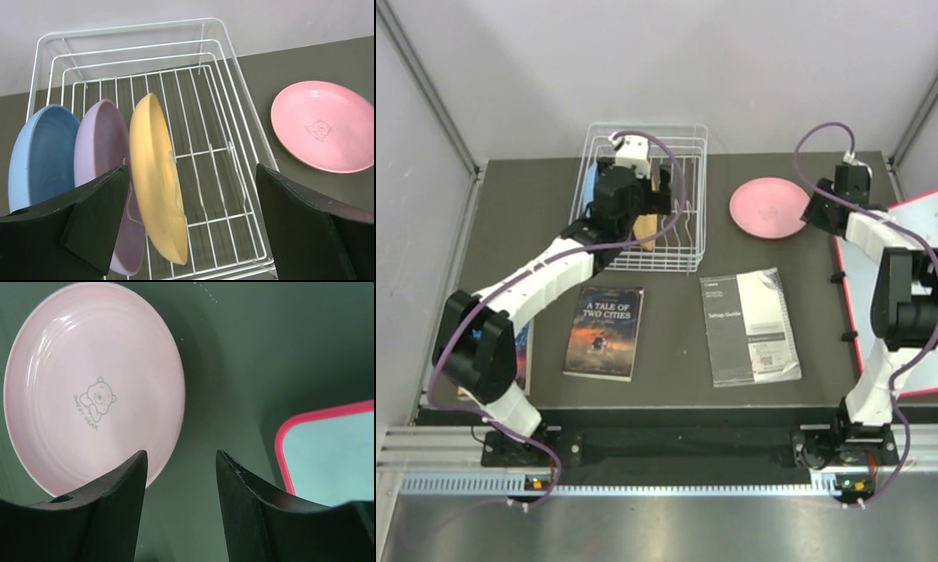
Q: Please tell me whether the pink-framed whiteboard at (327,457) or the pink plate at (88,387) is farther from the camera.
A: the pink plate
Q: Please tell me whether pixel (146,465) or pixel (67,303) is farther from the camera.
A: pixel (67,303)
Q: Please tell me whether pixel (316,319) or pixel (42,467) is farther from the camera.
A: pixel (42,467)
Q: Please tell me whether pixel (32,491) or pixel (113,396) is farther from the camera.
A: pixel (32,491)
Q: Estimate, in the real 3D scene, the distance from the pink-framed whiteboard at (327,457) to pixel (32,491).
A: 30.0 cm
Q: Using depth, how far is pixel (67,303) from pixel (42,467)?
A: 15.9 cm
Q: Tell me the distance between the camera and pixel (40,294).
A: 23.2 cm
Q: In three-dimensional space, how far apart are pixel (113,396) and the pink plate at (88,387)?
A: 2.9 cm
